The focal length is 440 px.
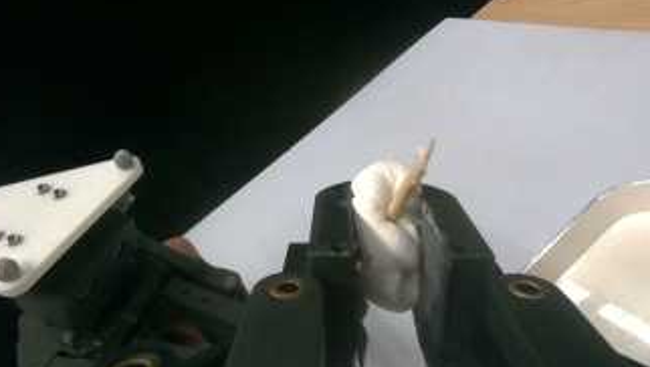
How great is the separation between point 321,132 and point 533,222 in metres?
0.276

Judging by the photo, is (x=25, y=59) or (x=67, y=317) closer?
(x=67, y=317)

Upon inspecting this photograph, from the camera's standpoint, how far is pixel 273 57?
1.010 m

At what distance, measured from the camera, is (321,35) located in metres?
1.041

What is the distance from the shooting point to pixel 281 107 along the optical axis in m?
1.055

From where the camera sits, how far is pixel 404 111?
0.431 metres

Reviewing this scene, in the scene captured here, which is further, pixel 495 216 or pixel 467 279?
pixel 495 216

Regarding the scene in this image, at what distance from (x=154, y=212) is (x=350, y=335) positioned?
3.427 feet

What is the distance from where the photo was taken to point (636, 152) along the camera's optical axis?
26.1 centimetres

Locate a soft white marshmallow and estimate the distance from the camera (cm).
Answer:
(390, 245), 8.8 cm

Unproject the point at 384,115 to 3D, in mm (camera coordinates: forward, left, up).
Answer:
(446, -61, 68)

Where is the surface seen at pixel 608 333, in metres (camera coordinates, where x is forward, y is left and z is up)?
(0.198, -0.133, -0.071)

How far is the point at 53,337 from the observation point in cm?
17.0

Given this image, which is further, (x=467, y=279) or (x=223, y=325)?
(x=223, y=325)

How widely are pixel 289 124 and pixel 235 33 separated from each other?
9.41 inches

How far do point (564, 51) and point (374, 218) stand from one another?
35.7 centimetres

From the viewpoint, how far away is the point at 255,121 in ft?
3.423

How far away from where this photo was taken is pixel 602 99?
1.000ft
